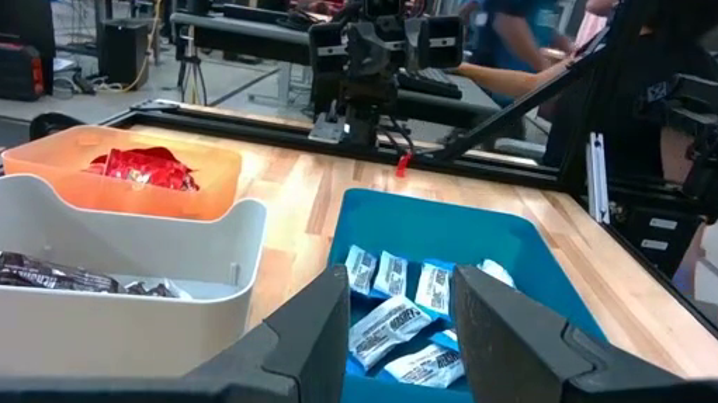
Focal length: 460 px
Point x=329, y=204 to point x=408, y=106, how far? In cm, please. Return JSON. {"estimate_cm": 56.8}
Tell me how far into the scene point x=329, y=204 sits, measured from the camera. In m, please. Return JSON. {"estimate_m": 0.571}
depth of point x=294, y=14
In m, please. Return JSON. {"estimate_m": 1.197}
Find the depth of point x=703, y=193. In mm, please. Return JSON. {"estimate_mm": 762}
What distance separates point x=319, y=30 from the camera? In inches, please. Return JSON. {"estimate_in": 21.3}
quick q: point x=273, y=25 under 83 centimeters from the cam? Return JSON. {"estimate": false}
